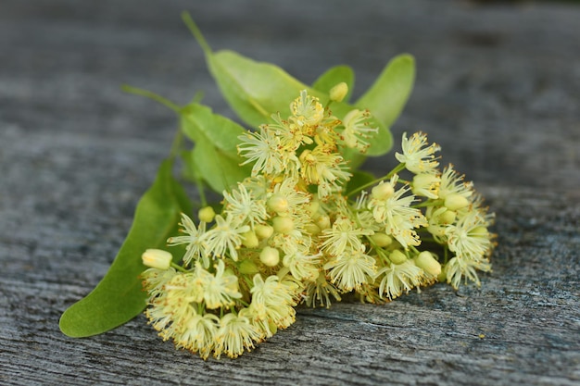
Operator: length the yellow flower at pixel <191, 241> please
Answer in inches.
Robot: 0.5 inches
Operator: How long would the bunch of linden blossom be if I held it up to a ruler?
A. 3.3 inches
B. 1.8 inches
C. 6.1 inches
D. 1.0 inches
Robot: A
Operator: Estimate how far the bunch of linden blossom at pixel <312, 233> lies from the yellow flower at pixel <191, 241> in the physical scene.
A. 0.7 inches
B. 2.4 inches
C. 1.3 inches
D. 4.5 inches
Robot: C
